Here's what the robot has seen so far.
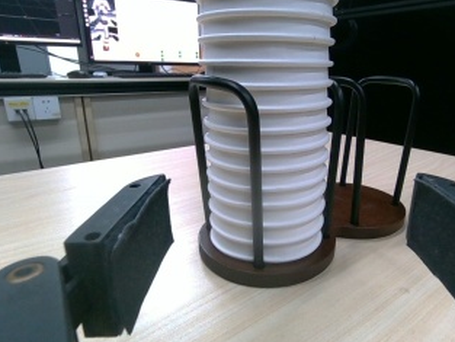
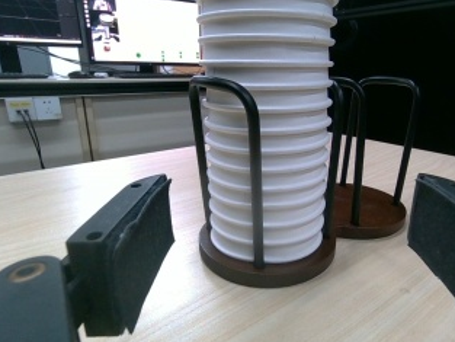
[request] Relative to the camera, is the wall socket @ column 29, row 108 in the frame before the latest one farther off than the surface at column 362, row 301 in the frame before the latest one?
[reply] yep
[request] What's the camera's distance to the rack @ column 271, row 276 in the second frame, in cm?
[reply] 20.4 centimeters
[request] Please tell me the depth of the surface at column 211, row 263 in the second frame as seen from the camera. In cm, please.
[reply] 22.8 centimeters
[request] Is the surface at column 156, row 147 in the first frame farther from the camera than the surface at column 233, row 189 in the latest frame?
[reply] yep
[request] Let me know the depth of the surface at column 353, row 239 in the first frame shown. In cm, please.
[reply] 25.8 centimeters
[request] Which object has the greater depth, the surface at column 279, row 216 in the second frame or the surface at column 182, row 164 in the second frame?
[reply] the surface at column 182, row 164 in the second frame
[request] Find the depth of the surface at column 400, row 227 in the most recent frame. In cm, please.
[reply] 26.6 centimeters
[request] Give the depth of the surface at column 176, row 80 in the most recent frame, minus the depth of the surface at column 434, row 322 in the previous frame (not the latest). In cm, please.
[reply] 122.7 centimeters
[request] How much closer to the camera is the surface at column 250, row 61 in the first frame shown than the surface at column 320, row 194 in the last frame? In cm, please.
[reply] 4.3 centimeters
